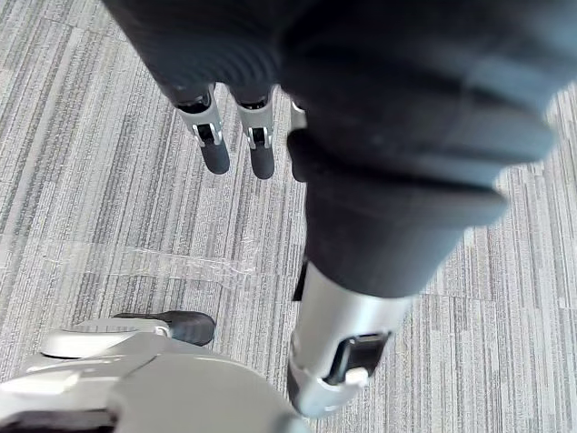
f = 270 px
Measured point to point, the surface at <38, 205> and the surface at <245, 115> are 60 centimeters apart.
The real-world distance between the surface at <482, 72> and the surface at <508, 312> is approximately 106 centimeters.
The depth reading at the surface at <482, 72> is 5 centimeters.
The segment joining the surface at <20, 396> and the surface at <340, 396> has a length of 19 centimeters.
